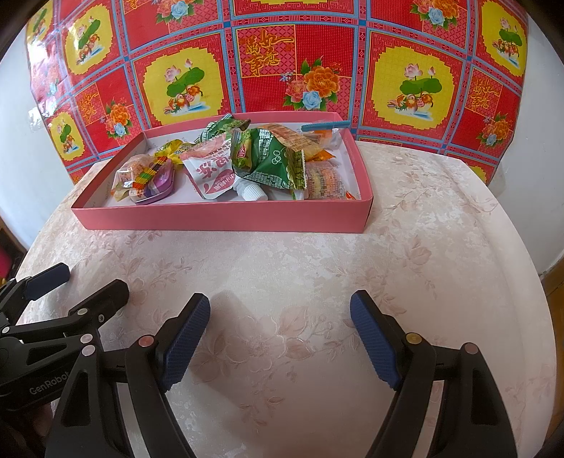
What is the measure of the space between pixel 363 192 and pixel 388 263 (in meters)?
0.052

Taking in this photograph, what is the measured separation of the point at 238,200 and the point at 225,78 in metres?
0.164

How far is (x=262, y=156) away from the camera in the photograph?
0.498 feet

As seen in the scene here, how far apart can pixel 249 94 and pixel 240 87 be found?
1.5cm

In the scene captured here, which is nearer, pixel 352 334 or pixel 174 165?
pixel 352 334

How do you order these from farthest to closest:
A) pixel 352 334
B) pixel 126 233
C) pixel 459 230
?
pixel 126 233, pixel 459 230, pixel 352 334

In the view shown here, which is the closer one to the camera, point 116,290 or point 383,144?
point 116,290

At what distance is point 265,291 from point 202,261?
0.050 metres

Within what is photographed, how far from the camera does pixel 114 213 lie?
0.486ft

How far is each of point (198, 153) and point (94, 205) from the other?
0.144 meters

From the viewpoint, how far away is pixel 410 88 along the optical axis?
195 millimetres

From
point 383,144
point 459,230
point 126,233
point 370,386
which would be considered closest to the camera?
point 370,386

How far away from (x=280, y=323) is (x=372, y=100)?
10.22 inches

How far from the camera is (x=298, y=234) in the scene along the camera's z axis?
0.508ft

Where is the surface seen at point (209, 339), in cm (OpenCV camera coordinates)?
(-4.0, 6.1, 10.7)

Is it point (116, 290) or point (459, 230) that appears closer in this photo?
point (116, 290)

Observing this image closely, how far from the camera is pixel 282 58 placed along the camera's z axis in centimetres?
19.6

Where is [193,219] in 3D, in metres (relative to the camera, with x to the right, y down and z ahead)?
(-0.063, -0.007, 0.148)

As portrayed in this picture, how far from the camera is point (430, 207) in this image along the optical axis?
16.6cm

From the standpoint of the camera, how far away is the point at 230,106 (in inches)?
9.63

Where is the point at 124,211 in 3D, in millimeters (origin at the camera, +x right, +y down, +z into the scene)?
(-127, -15, 146)

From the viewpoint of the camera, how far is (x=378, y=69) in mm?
188

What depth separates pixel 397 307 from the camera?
114 mm
